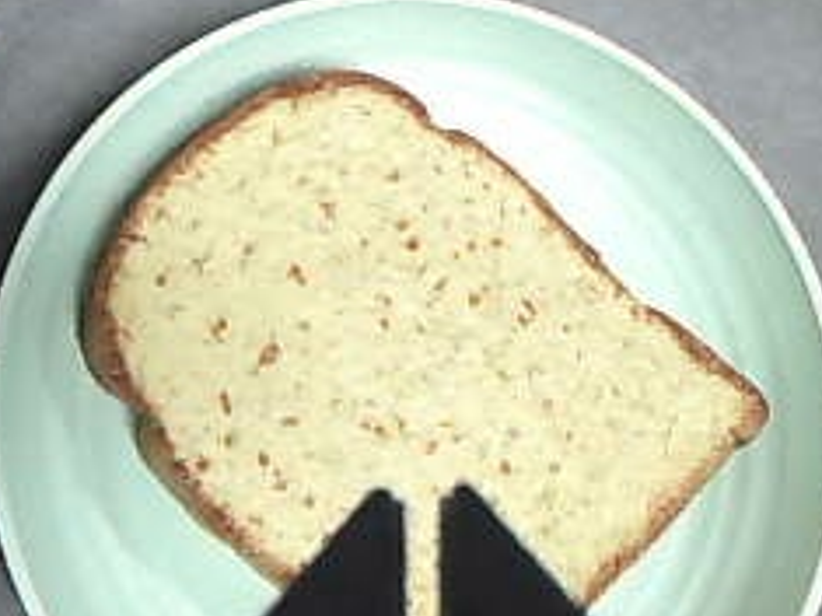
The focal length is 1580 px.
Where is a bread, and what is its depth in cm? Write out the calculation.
Location: (341, 306)
Edges: (158, 172), (601, 590)
Apparent span = √((601 - 158)² + (590 - 172)²) = 609 px
True span ≈ 13.3 cm
Depth = focal length × true span / apparent span = 1580 × 13.3 / 609 = 34.5 cm
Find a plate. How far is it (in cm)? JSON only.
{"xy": [138, 600], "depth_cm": 35.7}
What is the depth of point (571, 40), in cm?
41.8
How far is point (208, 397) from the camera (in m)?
0.337
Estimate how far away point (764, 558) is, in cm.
38.0
